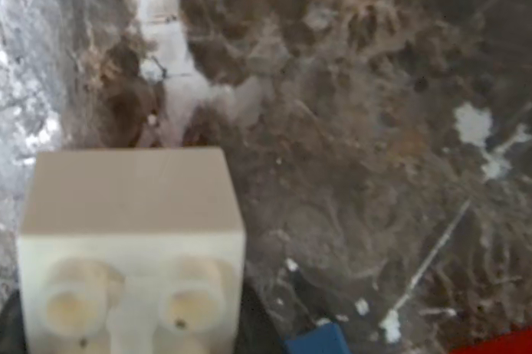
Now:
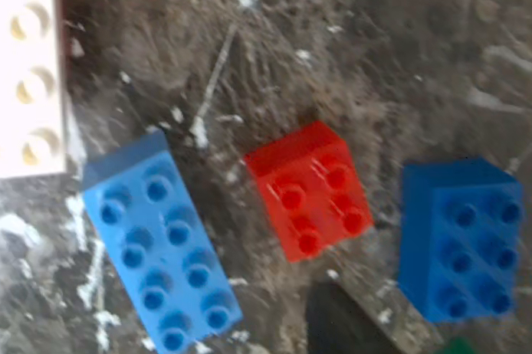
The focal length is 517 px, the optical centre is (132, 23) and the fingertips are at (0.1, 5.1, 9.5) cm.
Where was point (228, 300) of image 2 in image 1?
out of view
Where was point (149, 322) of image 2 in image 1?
out of view
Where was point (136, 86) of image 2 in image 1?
[307, 274]
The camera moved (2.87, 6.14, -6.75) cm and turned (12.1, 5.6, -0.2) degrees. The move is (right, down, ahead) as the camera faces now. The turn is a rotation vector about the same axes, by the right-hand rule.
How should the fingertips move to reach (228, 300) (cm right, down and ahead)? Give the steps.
Match in image 1: out of view, so can't triangulate
Depth by eye ≈ 17.5 cm
Right of the camera ≈ 3.3 cm
Down from the camera ≈ 8.8 cm
Offset = (right, down, depth) - fingertips = (3.3, 8.8, 17.5) - (0.1, 5.1, 9.5) = (3.2, 3.7, 8.0) cm
Between the fingers? no
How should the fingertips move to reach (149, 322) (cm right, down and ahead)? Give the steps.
Match in image 1: out of view, so can't triangulate
Depth by eye ≈ 17.5 cm
Right of the camera ≈ 0.6 cm
Down from the camera ≈ 9.5 cm
Offset = (right, down, depth) - fingertips = (0.6, 9.5, 17.5) - (0.1, 5.1, 9.5) = (0.5, 4.4, 8.0) cm
Between the fingers? no
